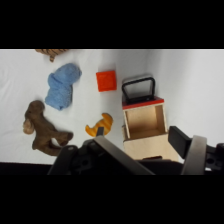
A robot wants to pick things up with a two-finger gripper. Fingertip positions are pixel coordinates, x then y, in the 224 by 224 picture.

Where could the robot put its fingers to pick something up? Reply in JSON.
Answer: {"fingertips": [[95, 82], [119, 79]]}

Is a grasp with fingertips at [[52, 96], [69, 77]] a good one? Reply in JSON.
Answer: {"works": false, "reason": "too_narrow"}

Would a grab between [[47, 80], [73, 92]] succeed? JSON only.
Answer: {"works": true}

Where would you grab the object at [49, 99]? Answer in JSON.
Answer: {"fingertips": [[47, 82], [73, 91]]}

